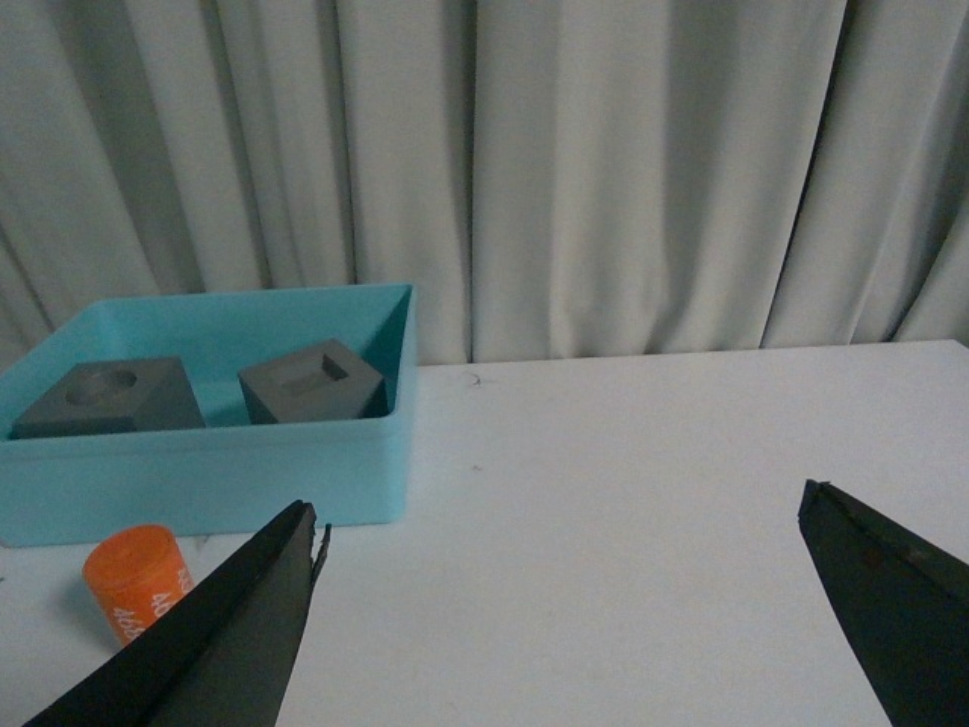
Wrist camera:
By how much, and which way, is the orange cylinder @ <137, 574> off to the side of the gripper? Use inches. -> 7.7 inches to the left
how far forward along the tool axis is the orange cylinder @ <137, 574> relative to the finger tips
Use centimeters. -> 14.7 centimeters
